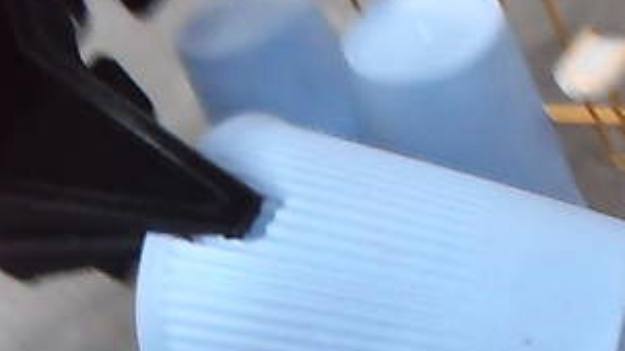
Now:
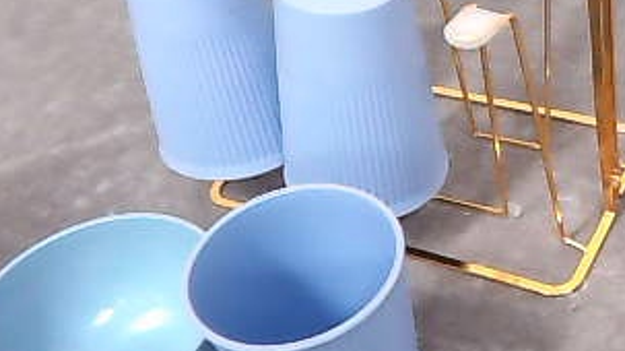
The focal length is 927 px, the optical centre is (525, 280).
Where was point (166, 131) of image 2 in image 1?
hidden
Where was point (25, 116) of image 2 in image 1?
hidden
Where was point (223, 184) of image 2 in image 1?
hidden
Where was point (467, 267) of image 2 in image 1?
out of view
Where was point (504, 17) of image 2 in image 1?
out of view
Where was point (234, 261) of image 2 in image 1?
out of view
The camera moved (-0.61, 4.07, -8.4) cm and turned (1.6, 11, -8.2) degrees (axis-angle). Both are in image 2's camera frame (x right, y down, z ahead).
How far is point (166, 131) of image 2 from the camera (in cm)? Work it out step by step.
Match in image 1: hidden, so can't triangulate
Estimated depth ~ 47.0 cm
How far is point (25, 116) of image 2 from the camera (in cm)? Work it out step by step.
Match in image 1: hidden, so can't triangulate
Estimated depth ~ 60.6 cm
